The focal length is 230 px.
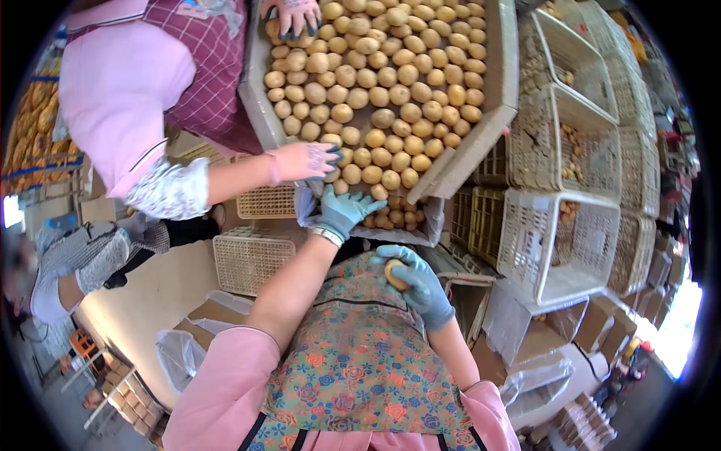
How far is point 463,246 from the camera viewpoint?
117.1 cm

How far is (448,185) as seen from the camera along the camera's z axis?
448 millimetres

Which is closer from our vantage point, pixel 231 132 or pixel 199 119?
pixel 199 119

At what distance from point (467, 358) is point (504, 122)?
1.616ft

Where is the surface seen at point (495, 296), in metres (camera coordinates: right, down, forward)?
(0.568, 0.259, 0.766)

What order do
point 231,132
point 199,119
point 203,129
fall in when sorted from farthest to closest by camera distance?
point 231,132
point 203,129
point 199,119

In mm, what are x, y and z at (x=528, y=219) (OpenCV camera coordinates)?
(584, -38, 606)

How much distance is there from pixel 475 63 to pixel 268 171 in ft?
1.697

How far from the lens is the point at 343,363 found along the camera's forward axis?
0.893ft

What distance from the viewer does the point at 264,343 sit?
0.965ft

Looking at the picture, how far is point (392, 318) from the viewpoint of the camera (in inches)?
18.15

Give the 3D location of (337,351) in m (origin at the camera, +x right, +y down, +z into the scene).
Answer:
(-0.021, 0.171, 0.297)

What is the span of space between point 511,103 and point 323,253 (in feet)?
1.700

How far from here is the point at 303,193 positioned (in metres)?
0.686

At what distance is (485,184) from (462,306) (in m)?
0.570

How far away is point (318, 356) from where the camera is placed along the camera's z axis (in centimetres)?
28.1

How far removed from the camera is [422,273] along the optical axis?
1.209ft

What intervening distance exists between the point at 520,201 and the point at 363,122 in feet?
1.974

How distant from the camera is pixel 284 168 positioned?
0.408 meters

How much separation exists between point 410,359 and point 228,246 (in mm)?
1172

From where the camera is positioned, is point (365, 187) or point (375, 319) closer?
point (375, 319)

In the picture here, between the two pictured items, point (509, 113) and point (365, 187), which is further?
point (365, 187)

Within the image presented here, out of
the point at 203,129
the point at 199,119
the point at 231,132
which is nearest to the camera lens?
the point at 199,119
